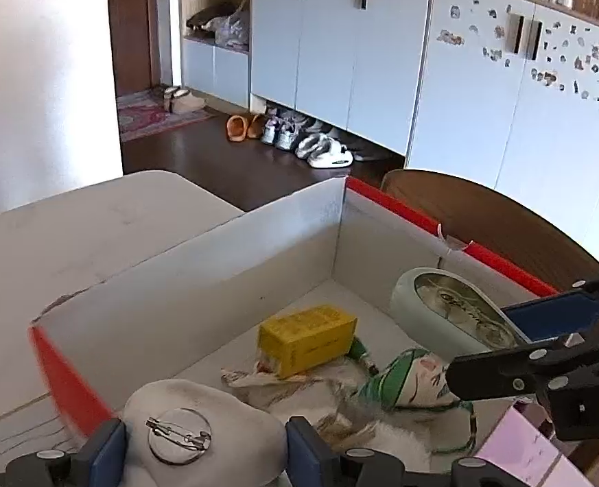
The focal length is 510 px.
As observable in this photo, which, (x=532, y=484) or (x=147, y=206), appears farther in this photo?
(x=147, y=206)

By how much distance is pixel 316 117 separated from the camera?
7.839 feet

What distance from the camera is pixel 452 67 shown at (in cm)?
178.7

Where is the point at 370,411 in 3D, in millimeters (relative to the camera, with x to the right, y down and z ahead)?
(48, 105, 314)

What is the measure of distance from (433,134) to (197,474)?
1986 mm

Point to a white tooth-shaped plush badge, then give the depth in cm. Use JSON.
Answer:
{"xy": [204, 454], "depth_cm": 12.7}

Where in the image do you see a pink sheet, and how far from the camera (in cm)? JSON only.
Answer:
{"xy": [533, 454], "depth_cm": 33.1}

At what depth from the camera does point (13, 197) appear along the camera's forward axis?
1.177m

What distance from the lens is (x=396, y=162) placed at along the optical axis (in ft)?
7.457

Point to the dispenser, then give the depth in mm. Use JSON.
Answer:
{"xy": [451, 303], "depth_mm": 225}

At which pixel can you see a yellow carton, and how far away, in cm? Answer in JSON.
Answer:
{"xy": [307, 337], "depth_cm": 35.0}

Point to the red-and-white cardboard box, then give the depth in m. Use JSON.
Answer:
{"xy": [279, 234], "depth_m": 0.392}

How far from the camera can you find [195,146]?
8.170ft

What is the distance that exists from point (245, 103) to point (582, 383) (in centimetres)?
268.2

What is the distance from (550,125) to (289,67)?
4.151 feet

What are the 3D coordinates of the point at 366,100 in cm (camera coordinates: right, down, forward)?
(30.2, -61.4, 214.0)

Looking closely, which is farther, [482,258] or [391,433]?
[482,258]

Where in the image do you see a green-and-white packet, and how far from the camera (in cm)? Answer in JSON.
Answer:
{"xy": [409, 378], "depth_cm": 31.9}

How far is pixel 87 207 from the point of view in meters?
0.543

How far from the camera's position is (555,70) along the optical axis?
1505 mm

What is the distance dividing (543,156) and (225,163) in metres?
1.404

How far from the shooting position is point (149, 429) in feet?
0.426

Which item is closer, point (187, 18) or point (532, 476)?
point (532, 476)
